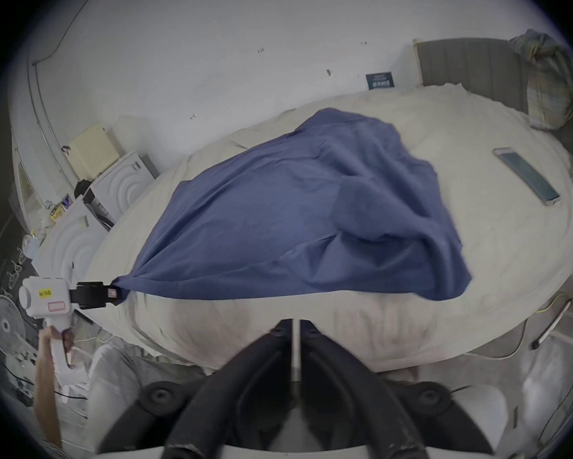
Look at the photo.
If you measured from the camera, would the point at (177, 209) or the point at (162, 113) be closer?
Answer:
point at (177, 209)
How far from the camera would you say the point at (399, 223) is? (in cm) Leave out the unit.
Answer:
13.8
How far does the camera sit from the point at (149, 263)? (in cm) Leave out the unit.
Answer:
31.7
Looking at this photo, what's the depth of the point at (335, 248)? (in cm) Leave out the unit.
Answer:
18.0
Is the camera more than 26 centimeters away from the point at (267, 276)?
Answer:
nope
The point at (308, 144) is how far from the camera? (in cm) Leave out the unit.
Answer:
40.4
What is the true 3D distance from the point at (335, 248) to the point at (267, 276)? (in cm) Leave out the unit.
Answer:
8.1
